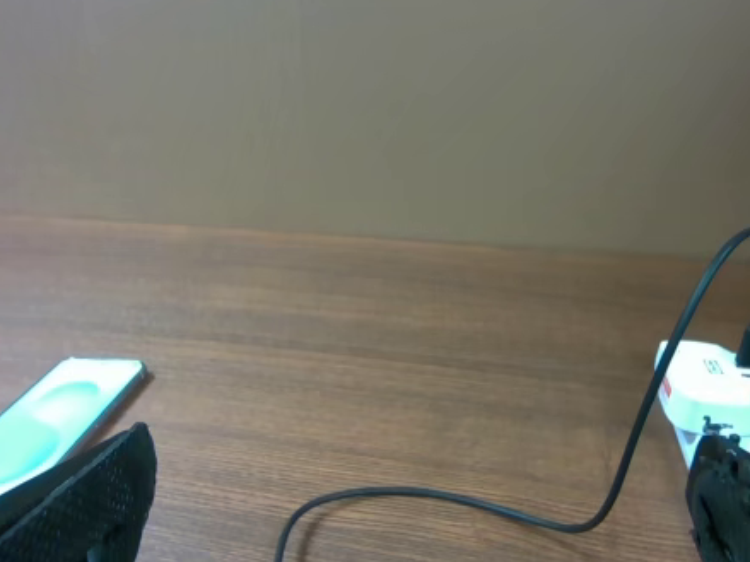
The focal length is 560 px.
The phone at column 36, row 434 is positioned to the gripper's left.
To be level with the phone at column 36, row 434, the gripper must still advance 19.4 centimetres.
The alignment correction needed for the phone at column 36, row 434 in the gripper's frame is 24.5 centimetres to the left and 17.4 centimetres down.
